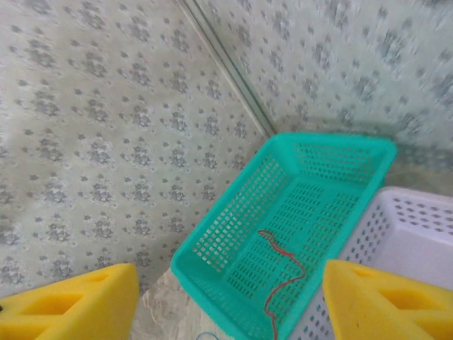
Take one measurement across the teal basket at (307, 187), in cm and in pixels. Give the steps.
True size ≈ 35.6 cm
Opposite edges: (215, 321), (330, 134)
Size in pixels = √((330 − 215)² + (321 − 134)²) = 220 px
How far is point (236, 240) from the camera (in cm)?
55.4
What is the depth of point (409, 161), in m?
0.474
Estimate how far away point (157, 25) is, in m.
0.567
